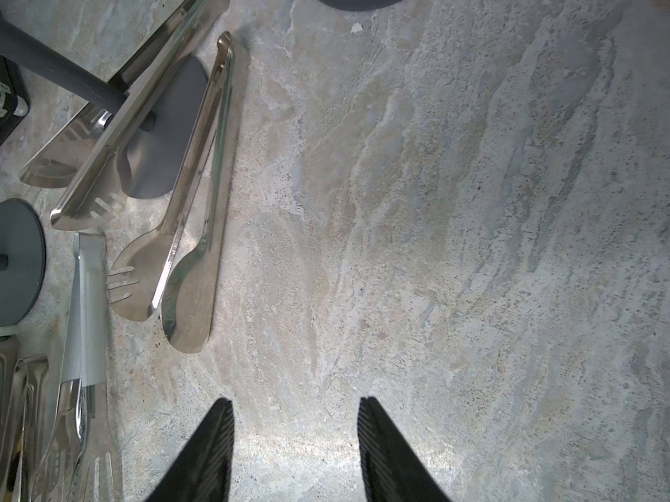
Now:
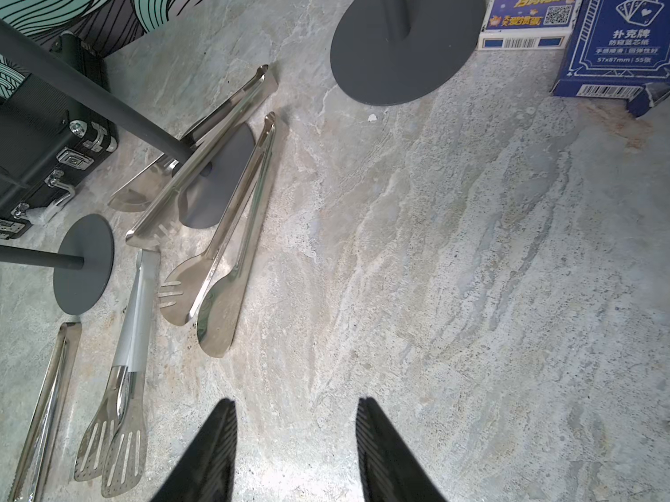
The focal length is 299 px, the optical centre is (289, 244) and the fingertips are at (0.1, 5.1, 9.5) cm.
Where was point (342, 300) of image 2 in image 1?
[342, 262]
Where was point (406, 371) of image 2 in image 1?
[430, 335]
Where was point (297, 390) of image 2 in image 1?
[298, 376]
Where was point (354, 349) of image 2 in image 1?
[363, 318]
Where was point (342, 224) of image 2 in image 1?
[332, 169]
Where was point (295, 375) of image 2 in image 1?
[294, 359]
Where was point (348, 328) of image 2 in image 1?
[353, 294]
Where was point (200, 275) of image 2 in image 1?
[158, 256]
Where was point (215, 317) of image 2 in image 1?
[185, 304]
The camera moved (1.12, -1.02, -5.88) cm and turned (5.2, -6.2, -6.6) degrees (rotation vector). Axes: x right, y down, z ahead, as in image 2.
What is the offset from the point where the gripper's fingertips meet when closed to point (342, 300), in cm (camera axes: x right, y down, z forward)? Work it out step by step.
Same point in image 1: (342, 262)
Lens distortion: small
Without the rotation = (342, 262) rotated by (-5.2, 6.2, 6.6) degrees = (373, 298)
Shift in x = 373 - 342 = 31 px
Pixels from centre = 373 - 289 = 84 px
Depth = (focal length × move right - pixels from centre × move ahead) / shift = (299 × 1.12 - 84 × (-5.88)) / 31 = (334.88 - (-493.92)) / 31 = 828.8 / 31 = 26.7 cm
Right of the camera ≈ 4.7 cm
Down from the camera ≈ 4.7 cm
From the fingertips = (right, down, depth) - fingertips = (4.7, 4.7, 26.7) - (0.1, 5.1, 9.5) = (4.6, -0.4, 17.2) cm
Is that point where the fingertips would close? no
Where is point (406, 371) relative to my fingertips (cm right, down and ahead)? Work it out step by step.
Same point in image 1: (430, 335)
Lens distortion: small
Without the rotation = (430, 335) rotated by (-5.2, 6.2, 6.6) degrees = (463, 391)
Shift in x = 463 - 406 = 57 px
Pixels from centre = 463 - 289 = 174 px
Depth = (focal length × move right - pixels from centre × move ahead) / shift = (299 × 1.12 - 174 × (-5.88)) / 57 = (334.88 - (-1023.12)) / 57 = 1358 / 57 = 23.8 cm
Right of the camera ≈ 9.4 cm
Down from the camera ≈ 9.5 cm
From the fingertips = (right, down, depth) - fingertips = (9.4, 9.5, 23.8) - (0.1, 5.1, 9.5) = (9.3, 4.4, 14.3) cm
Is that point where the fingertips would close? no
